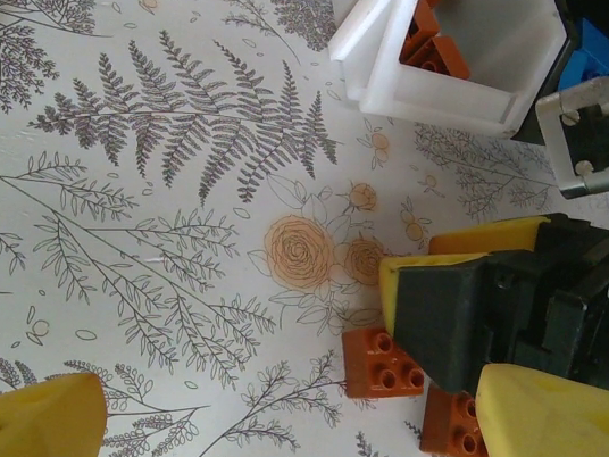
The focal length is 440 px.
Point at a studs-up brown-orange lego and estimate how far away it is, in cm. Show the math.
Position in the image: (381, 371)
Opposite edges: (380, 328), (385, 397)
Apparent span = √((385 - 380)² + (397 - 328)²) = 69 px
Actual span ≈ 3.1 cm
Depth = focal length · actual span / apparent span = 440 · 3.1 / 69 = 19.8 cm
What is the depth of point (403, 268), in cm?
19.6
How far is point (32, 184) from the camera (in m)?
0.187
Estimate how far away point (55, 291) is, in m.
0.177
